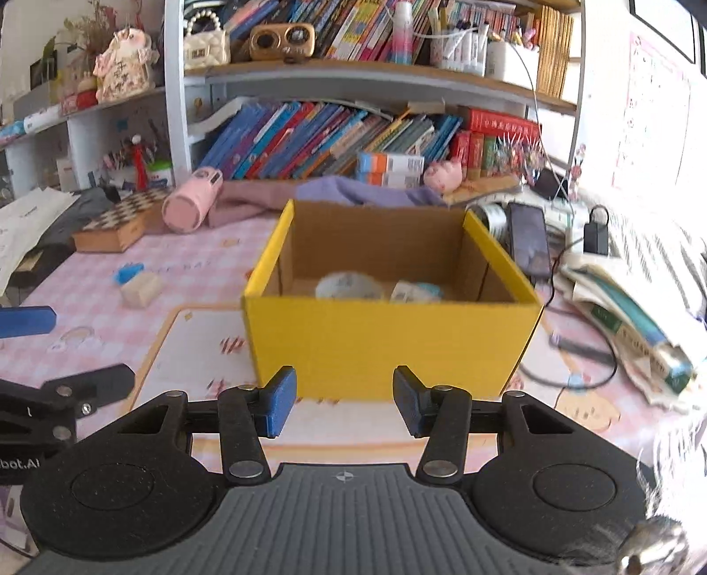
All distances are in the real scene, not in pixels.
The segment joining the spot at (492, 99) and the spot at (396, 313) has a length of 35.3 inches.
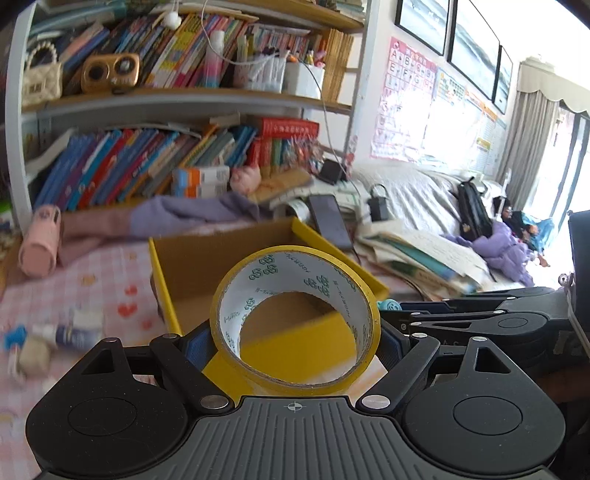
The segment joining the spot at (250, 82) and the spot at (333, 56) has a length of 13.1 inches.
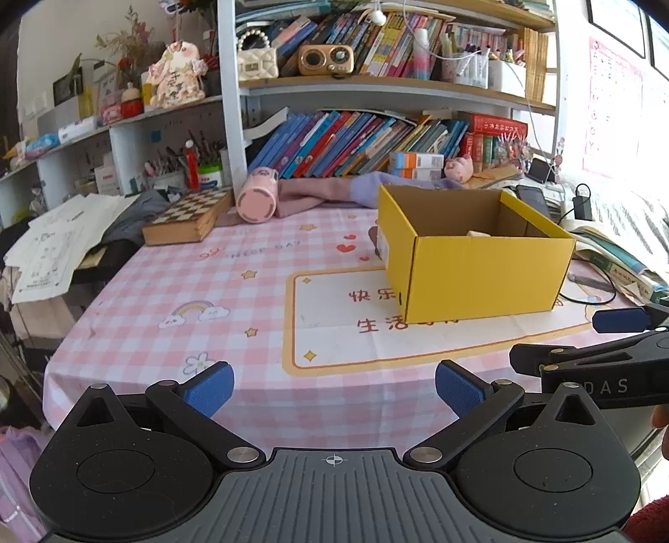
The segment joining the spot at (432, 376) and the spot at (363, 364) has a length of 3.0 inches.
